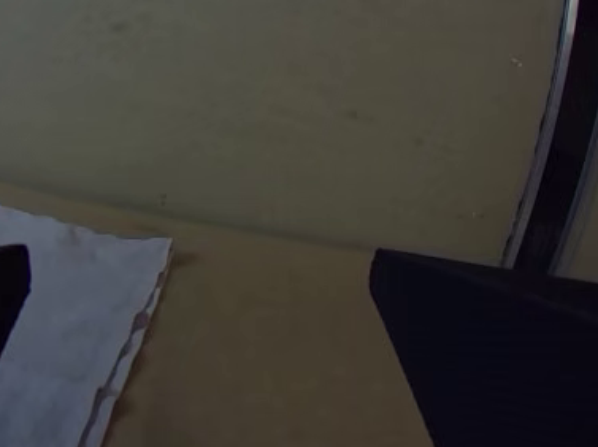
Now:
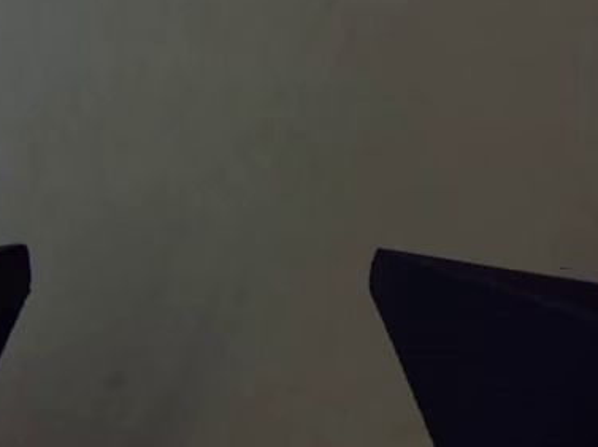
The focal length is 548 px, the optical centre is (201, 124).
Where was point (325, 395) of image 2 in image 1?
[285, 63]
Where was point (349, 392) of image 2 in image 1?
[305, 64]
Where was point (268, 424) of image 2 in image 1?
[237, 85]
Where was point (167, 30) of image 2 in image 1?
out of view
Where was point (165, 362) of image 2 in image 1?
[162, 13]
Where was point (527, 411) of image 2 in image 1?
on the gripper
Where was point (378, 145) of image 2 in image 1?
out of view
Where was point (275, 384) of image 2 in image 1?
[246, 44]
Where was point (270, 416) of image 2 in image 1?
[239, 76]
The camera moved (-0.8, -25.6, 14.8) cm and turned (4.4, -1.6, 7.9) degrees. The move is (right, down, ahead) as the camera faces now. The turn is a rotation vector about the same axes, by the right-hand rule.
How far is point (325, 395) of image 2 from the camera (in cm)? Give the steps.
Match in image 1: (285, 63)
Lens distortion: too large to triangulate
Depth ≈ 40.2 cm
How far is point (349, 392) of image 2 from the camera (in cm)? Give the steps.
Match in image 1: (305, 64)
Lens distortion: too large to triangulate
Depth ≈ 40.1 cm
